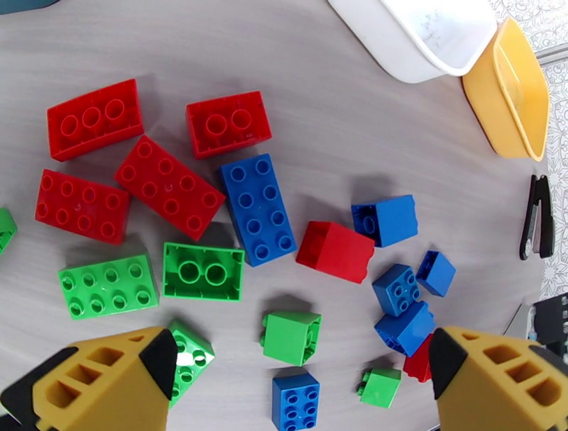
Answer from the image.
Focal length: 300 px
How long is the long blue brick from one end to the other?
1. 0.03 m 2. 0.06 m
2
How broad is the long blue brick?
1. 0.03 m 2. 0.06 m 3. 0.02 m 4. 0.01 m
1
depth from camera for the long blue brick
1. 0.10 m 2. 0.18 m
2
